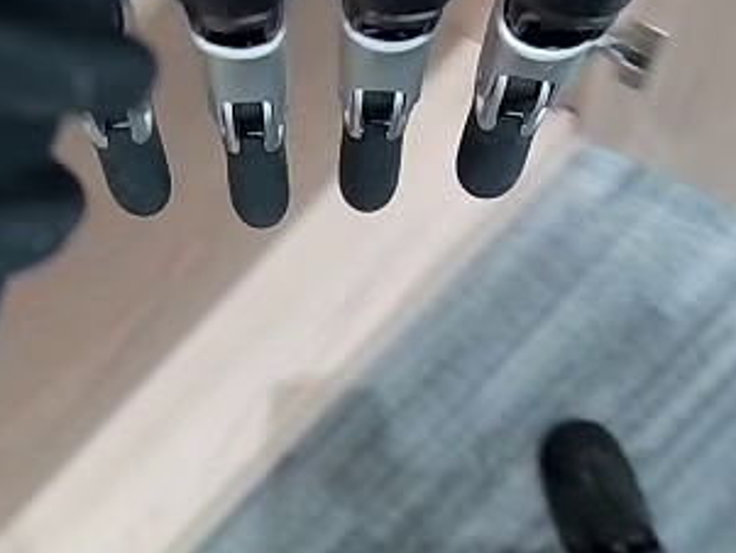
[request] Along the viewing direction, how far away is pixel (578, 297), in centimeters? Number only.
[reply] 65.5
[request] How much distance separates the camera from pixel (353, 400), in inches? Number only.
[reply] 25.4
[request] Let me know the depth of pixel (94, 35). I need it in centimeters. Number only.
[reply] 5.5
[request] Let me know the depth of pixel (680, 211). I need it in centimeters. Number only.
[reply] 66.8
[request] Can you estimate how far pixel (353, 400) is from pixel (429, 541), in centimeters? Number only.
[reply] 12.9
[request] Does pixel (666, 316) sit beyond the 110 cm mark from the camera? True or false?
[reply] false
